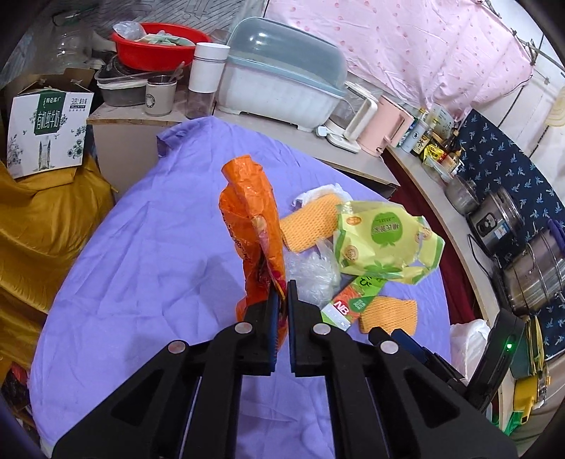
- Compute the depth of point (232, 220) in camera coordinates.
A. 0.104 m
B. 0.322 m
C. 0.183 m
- A
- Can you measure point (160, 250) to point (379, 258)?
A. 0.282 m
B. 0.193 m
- A
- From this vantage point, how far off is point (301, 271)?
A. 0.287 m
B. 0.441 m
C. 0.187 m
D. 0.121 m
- A
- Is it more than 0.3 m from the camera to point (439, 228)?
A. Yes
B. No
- A
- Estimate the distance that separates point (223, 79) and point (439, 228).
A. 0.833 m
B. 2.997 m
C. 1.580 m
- A
